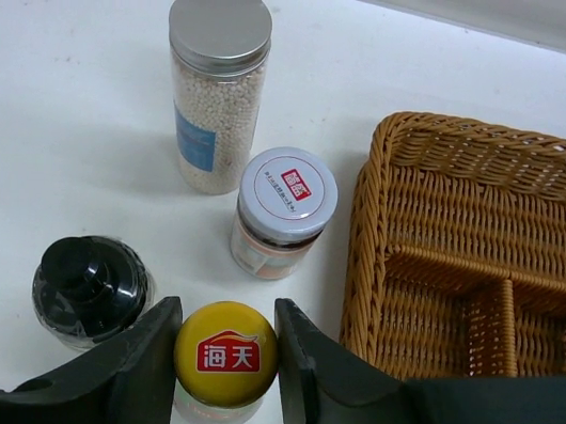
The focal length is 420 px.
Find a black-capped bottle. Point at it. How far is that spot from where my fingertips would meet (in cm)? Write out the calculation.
Where the fingertips would meet: at (227, 308), depth ≈ 14.9 cm
Black-capped bottle: at (91, 291), depth ≈ 19.3 cm
Ahead = object depth - fingertip depth = 19.3 - 14.9 = 4.4 cm
Right of the fingertips ≈ -6.5 cm
Down from the fingertips ≈ -0.3 cm
Total distance = sqrt(ahead^2 + right^2 + down^2) = sqrt(4.4^2 + (-6.5)^2 + (-0.3)^2) = 7.9 cm
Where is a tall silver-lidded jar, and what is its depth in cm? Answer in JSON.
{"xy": [219, 91], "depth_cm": 24.0}
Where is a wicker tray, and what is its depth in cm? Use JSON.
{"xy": [473, 182], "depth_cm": 37.3}
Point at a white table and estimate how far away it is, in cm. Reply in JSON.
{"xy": [25, 139], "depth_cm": 36.0}
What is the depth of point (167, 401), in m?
0.115
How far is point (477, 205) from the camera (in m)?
0.368
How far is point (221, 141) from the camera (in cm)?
28.7
